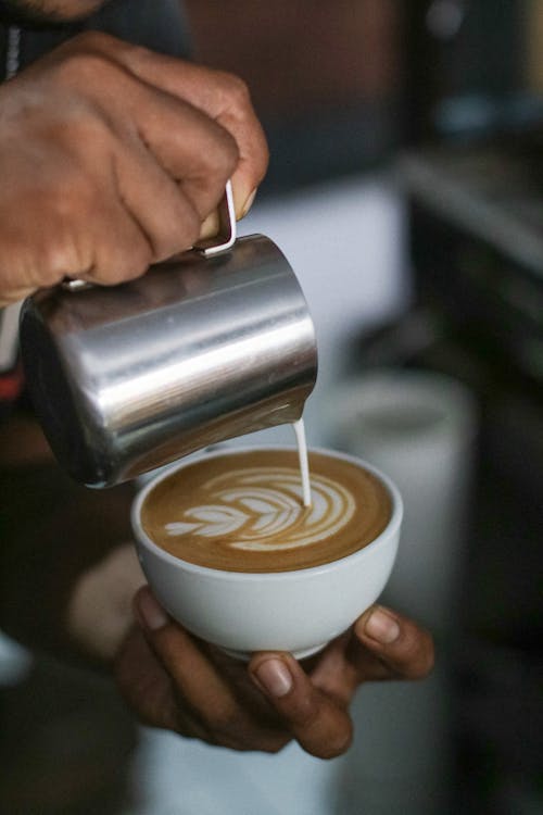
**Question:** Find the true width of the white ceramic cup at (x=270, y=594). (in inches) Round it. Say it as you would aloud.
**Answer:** three inches

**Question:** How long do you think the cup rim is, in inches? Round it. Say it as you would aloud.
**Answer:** four inches

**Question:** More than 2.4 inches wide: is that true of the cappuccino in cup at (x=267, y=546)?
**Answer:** yes

